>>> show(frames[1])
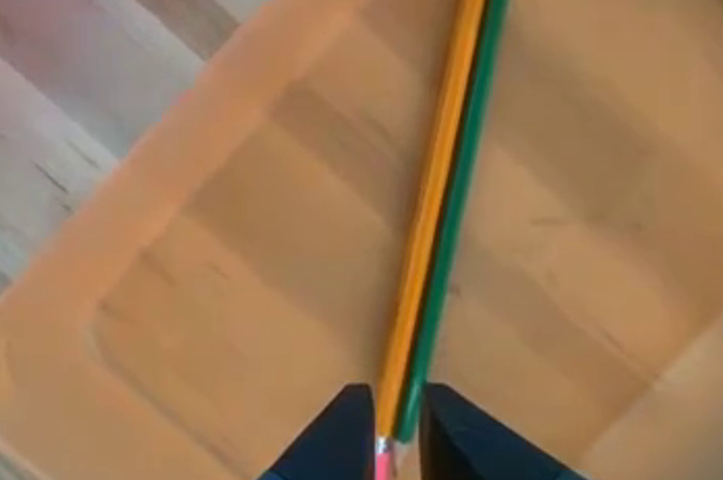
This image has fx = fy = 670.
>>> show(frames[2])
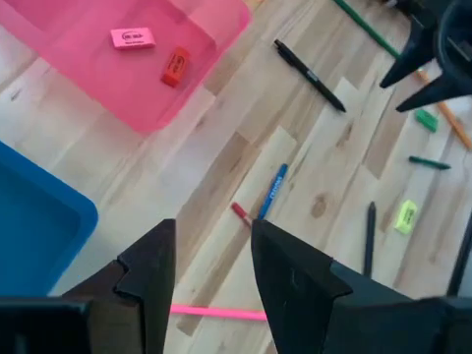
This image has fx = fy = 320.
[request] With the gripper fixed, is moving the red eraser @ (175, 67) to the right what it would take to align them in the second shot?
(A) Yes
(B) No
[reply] A
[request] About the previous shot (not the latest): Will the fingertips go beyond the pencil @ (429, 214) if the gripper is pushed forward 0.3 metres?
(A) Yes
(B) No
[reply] A
